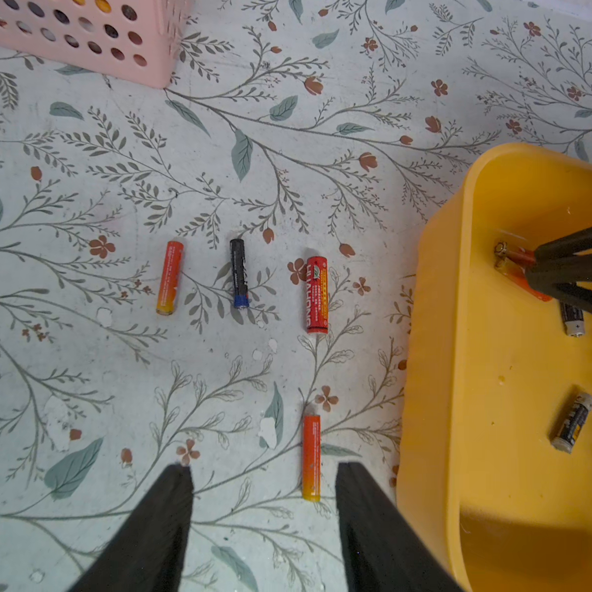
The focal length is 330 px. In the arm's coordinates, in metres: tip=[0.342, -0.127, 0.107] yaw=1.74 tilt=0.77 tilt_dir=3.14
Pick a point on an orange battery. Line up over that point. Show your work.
Orange battery: at (175, 247)
Spot straight below the gripper: (244, 438)
Gap right in the image ≈ -0.046 m
Gap up in the image ≈ 0.106 m
Image right, in the arm's axes = (cos(yaw), sin(yaw)) = (cos(1.74), sin(1.74)) = (-0.168, 0.986)
Image up, in the arm's axes = (-sin(yaw), cos(yaw)) = (-0.986, -0.168)
Move = gap right × image right + gap up × image up = -0.046 × (-0.168, 0.986) + 0.106 × (-0.986, -0.168) = (-0.097, -0.063) m
Goal = tip + move = (0.342, -0.127) + (-0.097, -0.063) = (0.245, -0.190) m
Distance to move = √((-0.097)² + (-0.063)²) = 0.116 m
Lined up to begin with (within 0.02 m)? 0.116 ≥ 0.02, so no
